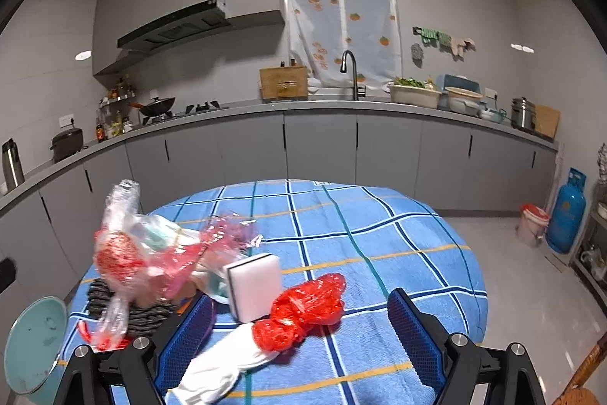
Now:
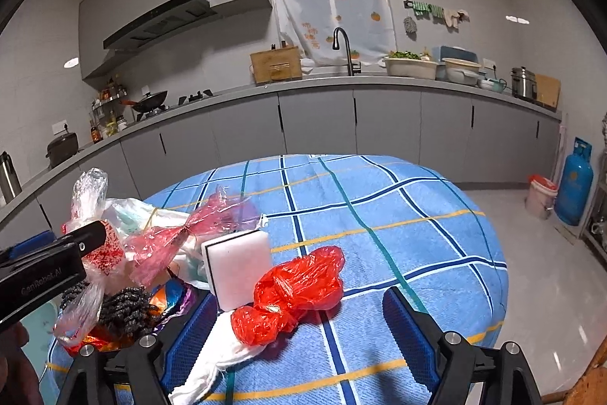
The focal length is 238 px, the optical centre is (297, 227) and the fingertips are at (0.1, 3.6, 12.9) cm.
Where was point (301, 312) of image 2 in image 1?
[309, 326]
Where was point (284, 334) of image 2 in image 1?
[295, 343]
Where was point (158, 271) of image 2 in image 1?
[183, 285]
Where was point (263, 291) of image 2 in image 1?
[279, 307]
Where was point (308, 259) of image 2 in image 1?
[316, 283]
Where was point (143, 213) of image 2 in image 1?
[169, 231]
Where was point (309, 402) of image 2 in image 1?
[316, 397]
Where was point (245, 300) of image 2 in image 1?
[261, 314]
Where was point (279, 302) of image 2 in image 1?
[293, 317]
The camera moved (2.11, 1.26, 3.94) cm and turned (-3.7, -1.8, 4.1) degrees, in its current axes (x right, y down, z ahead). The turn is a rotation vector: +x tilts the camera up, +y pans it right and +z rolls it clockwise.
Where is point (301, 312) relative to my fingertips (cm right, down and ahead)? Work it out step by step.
In image 1: (309, 326)
Lens distortion: too large to triangulate
Depth by eye: about 16.8 cm
Right of the camera: about 0.3 cm
Down from the camera: about 6.3 cm
From the fingertips = (right, down, depth) - fingertips = (0.3, 6.3, 16.8) - (0.1, 3.6, 12.9) = (0.2, 2.7, 3.9) cm
Between the fingers? no
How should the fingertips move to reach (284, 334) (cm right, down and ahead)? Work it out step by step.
In image 1: (295, 343)
Lens distortion: small
Corrected for the turn = (295, 343) rotated by (3.7, 1.8, -4.1) degrees = (310, 324)
Parallax in x = 310 - 284 = 26 px
Pixels from centre = 310 - 297 = 13 px
Depth = (focal length * move right - pixels from centre * move ahead) / parallax = (238 * 2.11 - 13 * 3.94) / 26 = (502.18 - 51.22) / 26 = 450.96 / 26 = 17.3 cm
Right of the camera: about -1.0 cm
Down from the camera: about 8.3 cm
From the fingertips = (right, down, depth) - fingertips = (-1.0, 8.3, 17.3) - (0.1, 3.6, 12.9) = (-1.1, 4.7, 4.4) cm
Between the fingers? no
